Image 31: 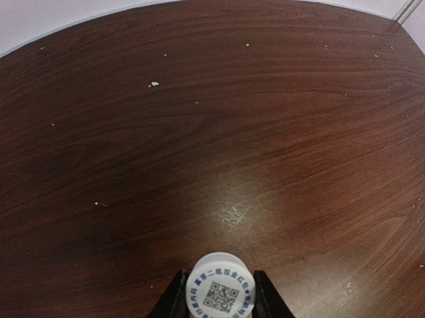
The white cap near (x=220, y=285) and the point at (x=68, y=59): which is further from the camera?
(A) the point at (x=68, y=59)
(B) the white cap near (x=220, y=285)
(A)
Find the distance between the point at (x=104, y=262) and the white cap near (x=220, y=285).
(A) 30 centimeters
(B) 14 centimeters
(B)
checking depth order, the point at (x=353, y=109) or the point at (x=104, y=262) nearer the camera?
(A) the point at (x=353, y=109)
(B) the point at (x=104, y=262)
(B)
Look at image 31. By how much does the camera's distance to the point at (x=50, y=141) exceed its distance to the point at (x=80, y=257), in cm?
3 centimeters
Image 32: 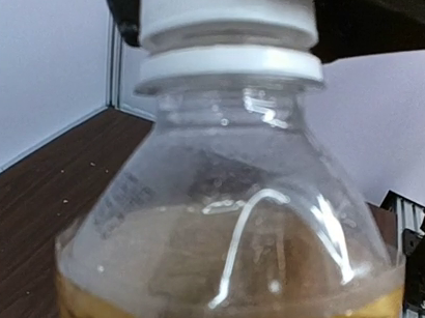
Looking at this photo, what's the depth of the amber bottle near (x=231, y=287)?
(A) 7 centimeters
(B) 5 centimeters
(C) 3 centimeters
(B)
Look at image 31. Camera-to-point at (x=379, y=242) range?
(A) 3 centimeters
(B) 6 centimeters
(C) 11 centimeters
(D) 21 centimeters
(D)
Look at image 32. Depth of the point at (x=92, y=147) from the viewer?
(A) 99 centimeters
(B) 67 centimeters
(B)
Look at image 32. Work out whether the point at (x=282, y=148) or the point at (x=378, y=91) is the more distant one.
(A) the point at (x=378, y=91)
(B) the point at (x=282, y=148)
(A)
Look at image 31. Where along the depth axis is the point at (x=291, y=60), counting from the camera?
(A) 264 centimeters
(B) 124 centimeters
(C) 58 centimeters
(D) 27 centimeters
(D)
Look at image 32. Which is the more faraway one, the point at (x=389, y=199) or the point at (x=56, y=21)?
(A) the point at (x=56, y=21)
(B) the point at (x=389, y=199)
(B)
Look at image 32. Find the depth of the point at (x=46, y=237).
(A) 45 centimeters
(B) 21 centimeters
(A)
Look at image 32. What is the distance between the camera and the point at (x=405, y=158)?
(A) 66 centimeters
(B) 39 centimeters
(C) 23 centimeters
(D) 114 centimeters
(A)
